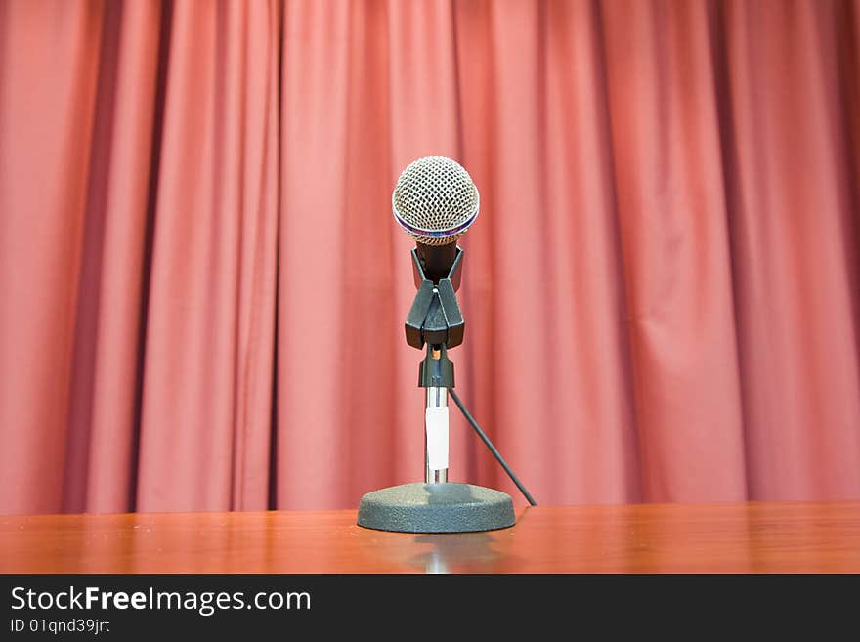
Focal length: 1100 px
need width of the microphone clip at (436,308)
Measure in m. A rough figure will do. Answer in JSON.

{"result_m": 0.03}

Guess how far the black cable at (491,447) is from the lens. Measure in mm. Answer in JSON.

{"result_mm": 831}

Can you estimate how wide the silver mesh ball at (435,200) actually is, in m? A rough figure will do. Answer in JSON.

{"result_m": 0.05}

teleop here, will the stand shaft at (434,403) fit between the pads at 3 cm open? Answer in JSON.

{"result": true}

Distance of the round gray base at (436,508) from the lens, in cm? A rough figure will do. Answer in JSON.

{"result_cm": 65}

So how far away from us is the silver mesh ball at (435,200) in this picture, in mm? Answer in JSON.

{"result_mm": 656}

